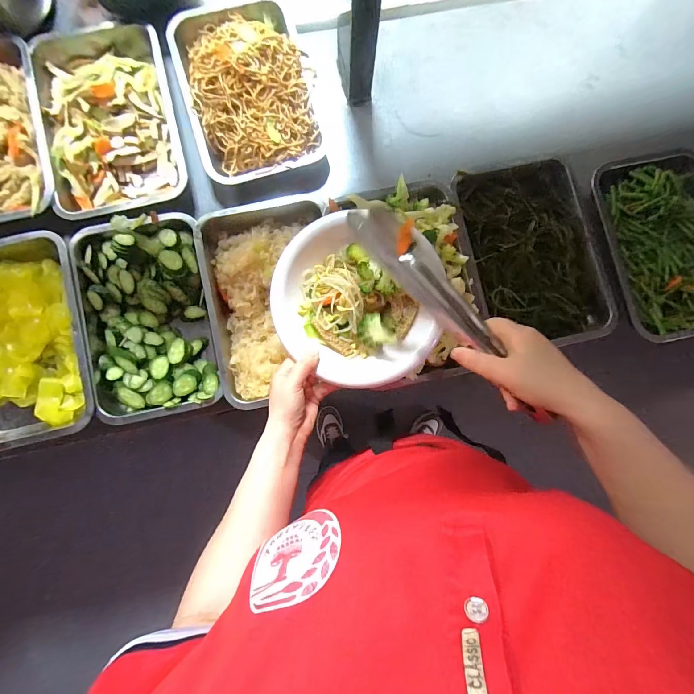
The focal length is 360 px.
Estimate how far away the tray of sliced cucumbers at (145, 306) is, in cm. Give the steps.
Edges: (122, 215), (154, 418)
True span ≈ 31.9 cm
Span in the image = √((154 - 122)² + (418 - 215)²) = 206 px
Depth = focal length × true span / span in the image = 360 × 31.9 / 206 = 55.7 cm
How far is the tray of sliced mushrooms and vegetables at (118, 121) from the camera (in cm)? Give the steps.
Edges: (89, 27), (125, 211)
True span ≈ 29.7 cm
Span in the image = √((125 - 89)² + (211 - 27)²) = 187 px
Depth = focal length × true span / span in the image = 360 × 29.7 / 187 = 57.2 cm
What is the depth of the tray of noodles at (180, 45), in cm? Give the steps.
Edges: (223, 7), (273, 198)
True span ≈ 31.5 cm
Span in the image = √((273 - 223)² + (198 - 7)²) = 197 px
Depth = focal length × true span / span in the image = 360 × 31.5 / 197 = 57.6 cm
